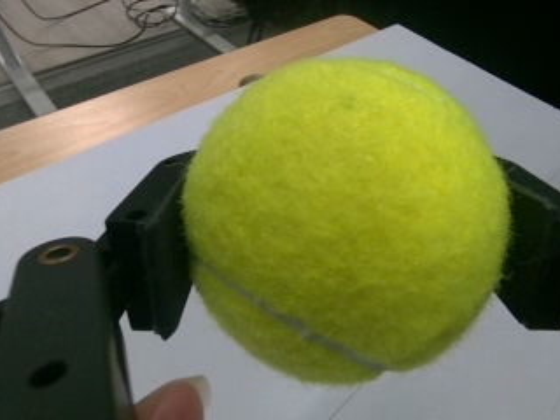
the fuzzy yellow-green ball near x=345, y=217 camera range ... 64 mm
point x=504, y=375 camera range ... 237 mm
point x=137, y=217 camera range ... 81 mm
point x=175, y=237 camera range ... 86 mm
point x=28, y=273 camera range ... 71 mm
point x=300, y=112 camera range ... 70 mm
